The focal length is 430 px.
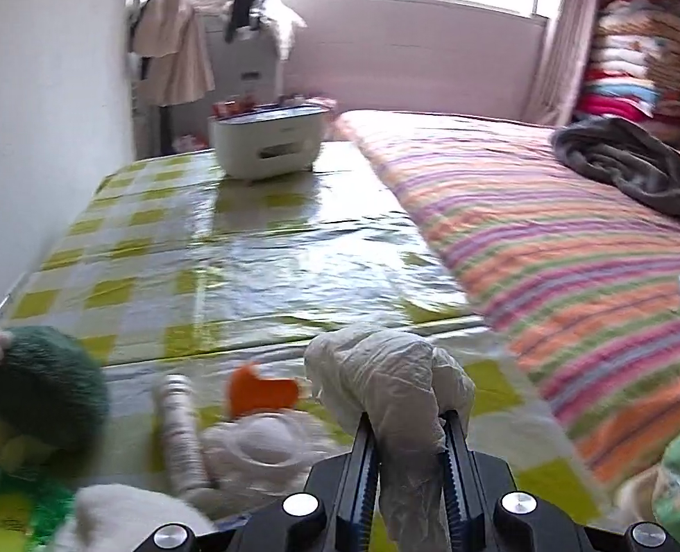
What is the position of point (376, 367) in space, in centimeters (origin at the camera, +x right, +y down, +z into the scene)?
(1.0, 2.5, 11.3)

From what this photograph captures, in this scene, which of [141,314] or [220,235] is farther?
[220,235]

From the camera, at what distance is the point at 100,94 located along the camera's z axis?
1104 millimetres

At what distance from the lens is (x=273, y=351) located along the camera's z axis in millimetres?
360

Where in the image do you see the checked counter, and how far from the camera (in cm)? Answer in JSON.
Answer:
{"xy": [243, 254], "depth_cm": 51.4}

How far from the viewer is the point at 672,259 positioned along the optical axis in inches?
19.94

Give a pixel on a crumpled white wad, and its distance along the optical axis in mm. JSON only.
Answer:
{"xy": [395, 393], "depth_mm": 107}

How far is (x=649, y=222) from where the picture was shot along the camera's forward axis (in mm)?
647

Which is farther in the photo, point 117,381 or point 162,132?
point 162,132

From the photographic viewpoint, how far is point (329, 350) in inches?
5.19

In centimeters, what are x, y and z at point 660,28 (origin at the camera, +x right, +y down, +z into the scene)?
(178.0, -155.6, 165.8)

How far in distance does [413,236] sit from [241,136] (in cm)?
35.8

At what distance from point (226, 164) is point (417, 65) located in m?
2.19

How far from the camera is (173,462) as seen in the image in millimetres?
231

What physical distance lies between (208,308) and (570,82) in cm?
280.2

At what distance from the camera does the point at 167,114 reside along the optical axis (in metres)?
1.88

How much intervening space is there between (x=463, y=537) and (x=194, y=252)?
0.51 meters

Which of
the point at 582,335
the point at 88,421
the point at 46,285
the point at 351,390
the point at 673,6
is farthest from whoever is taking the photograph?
the point at 673,6

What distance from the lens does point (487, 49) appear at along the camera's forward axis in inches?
96.53
